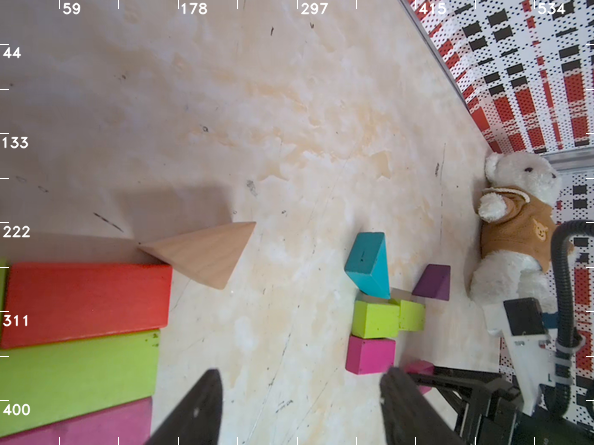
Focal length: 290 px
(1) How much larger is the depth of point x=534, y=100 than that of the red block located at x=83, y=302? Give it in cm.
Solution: 40.3
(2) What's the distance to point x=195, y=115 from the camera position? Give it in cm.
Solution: 17.4
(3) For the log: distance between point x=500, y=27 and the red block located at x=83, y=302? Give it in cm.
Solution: 58.0
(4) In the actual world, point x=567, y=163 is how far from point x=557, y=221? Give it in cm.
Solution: 12.2
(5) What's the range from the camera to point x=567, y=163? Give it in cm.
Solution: 62.3
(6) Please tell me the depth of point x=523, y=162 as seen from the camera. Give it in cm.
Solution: 52.9
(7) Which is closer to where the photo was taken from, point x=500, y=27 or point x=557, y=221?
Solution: point x=500, y=27
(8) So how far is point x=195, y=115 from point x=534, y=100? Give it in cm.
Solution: 63.1
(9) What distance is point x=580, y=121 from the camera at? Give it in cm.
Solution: 54.2
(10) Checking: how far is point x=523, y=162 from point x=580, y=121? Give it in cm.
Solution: 14.5
